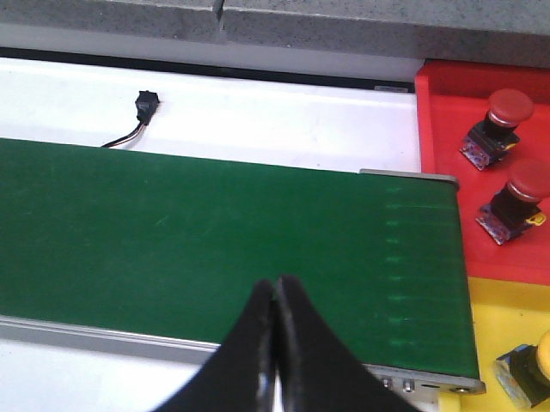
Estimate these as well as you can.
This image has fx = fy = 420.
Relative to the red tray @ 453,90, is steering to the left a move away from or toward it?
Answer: away from
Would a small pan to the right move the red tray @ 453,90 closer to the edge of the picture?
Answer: no
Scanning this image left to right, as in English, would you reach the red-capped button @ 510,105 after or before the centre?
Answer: after
